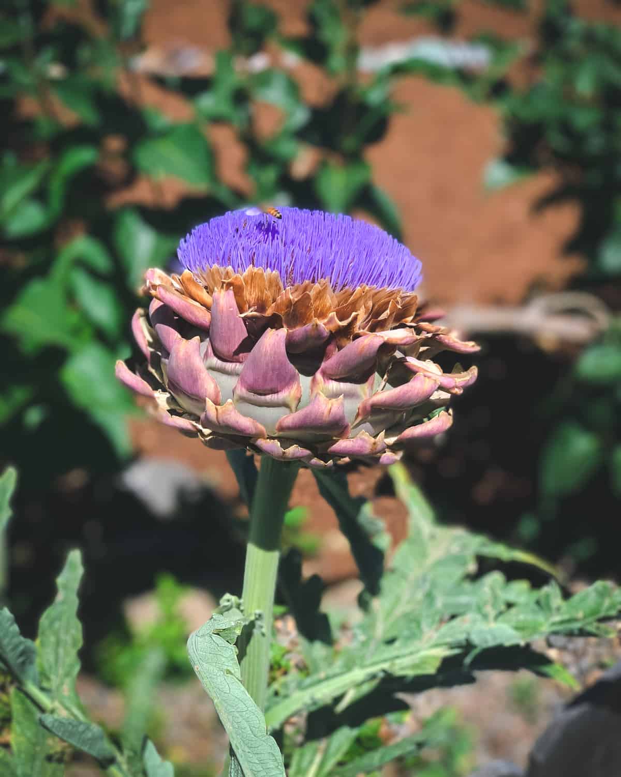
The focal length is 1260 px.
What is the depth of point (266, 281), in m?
0.46
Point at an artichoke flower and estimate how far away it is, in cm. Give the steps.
Position in the image: (293, 341)
Edge pixels: (138, 310), (473, 375)
Size in pixels = √((473 − 138)² + (375 − 310)²) = 341 px
Real size ≈ 12.6 cm
Depth = focal length × real size ÷ size in pixels = 1260 × 12.6 ÷ 341 = 46.6 cm
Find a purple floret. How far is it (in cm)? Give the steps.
Position in the image: (302, 249)
Edge pixels: (181, 240), (419, 261)
Size in pixels = √((419 − 181)² + (261 − 240)²) = 239 px
Real size ≈ 9.0 cm
Depth = focal length × real size ÷ size in pixels = 1260 × 9.0 ÷ 239 = 47.4 cm
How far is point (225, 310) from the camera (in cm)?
45.3
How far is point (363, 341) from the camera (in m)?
0.45
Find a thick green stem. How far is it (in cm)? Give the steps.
Position in the image: (262, 570)
Edge pixels: (257, 705), (274, 461)
Size in pixels = √((274 − 257)² + (705 − 461)²) = 245 px
Real size ≈ 9.5 cm
Depth = focal length × real size ÷ size in pixels = 1260 × 9.5 ÷ 245 = 48.9 cm
